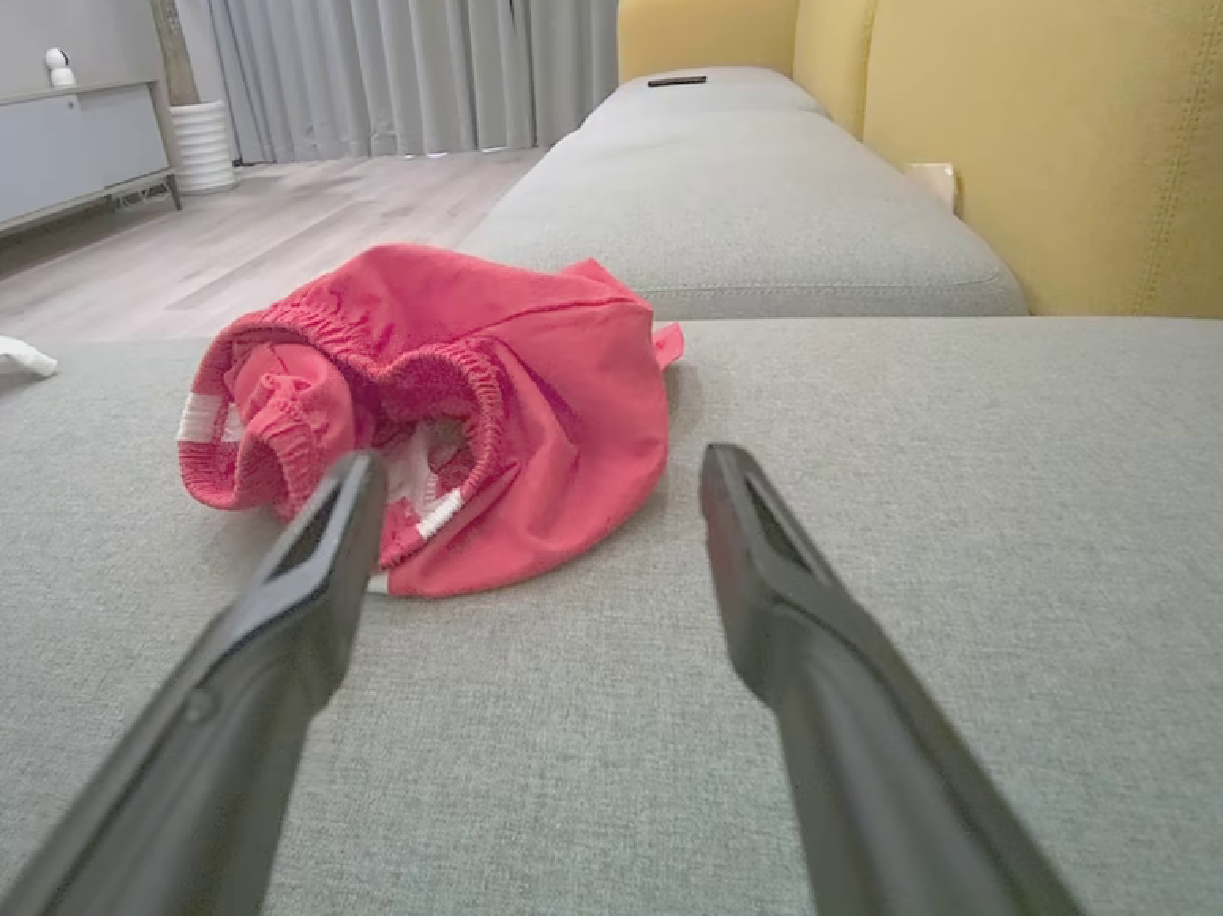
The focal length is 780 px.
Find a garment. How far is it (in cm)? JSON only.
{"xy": [449, 360], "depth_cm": 27.4}
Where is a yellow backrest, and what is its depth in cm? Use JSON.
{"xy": [1207, 41], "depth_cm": 50.0}
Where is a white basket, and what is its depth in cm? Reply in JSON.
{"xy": [204, 155], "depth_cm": 340.3}
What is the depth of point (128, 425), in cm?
41.2
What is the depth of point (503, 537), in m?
0.269
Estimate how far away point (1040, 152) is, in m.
0.703
